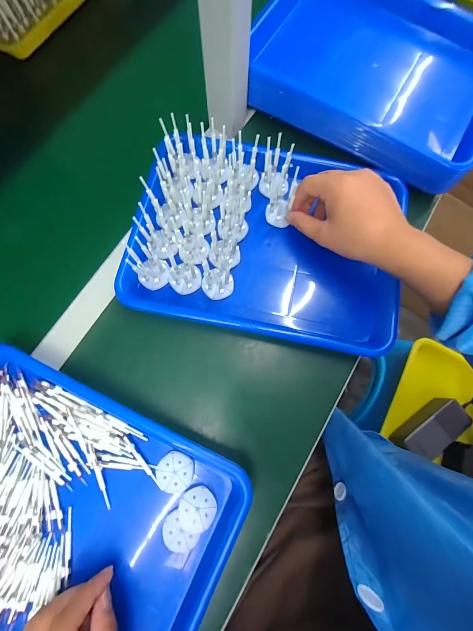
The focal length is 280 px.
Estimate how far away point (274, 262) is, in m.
0.328
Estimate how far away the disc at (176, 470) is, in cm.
30.0
